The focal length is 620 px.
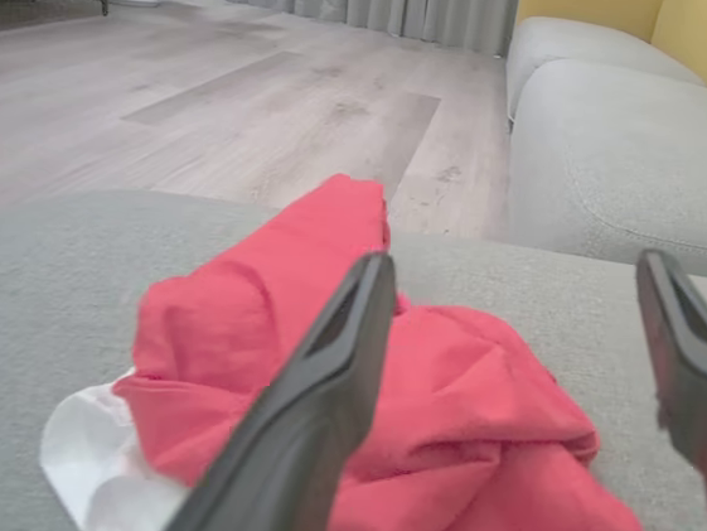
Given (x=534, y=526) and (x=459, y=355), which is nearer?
(x=534, y=526)

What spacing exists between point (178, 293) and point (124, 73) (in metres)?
1.997

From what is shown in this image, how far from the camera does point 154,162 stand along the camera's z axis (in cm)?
147.2

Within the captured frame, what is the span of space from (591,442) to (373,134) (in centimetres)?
165.5

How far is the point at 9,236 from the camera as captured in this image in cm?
41.8

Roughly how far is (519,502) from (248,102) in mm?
1886

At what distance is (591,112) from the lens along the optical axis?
36.91 inches

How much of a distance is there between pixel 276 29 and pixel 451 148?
1.670 m

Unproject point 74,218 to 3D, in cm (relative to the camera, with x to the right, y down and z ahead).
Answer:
(-17.3, -3.1, 44.5)

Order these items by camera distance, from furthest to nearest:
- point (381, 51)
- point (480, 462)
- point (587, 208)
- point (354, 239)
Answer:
point (381, 51)
point (587, 208)
point (354, 239)
point (480, 462)

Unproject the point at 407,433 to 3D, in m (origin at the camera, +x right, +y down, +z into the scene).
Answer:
(0.017, 0.050, 0.190)

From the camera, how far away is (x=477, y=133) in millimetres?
1984

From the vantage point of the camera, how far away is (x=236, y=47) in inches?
102.85

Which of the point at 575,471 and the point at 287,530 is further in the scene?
the point at 575,471

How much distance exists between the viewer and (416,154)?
172.7 cm

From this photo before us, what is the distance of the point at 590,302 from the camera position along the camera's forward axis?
0.362 meters

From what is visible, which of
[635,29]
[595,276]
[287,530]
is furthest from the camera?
[635,29]

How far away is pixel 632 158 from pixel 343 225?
0.545m

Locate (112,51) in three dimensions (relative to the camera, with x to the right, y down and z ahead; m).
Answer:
(-0.797, -0.731, 2.287)

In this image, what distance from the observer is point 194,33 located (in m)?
2.762

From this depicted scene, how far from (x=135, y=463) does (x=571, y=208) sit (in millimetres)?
551

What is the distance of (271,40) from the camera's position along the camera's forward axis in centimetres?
281.5
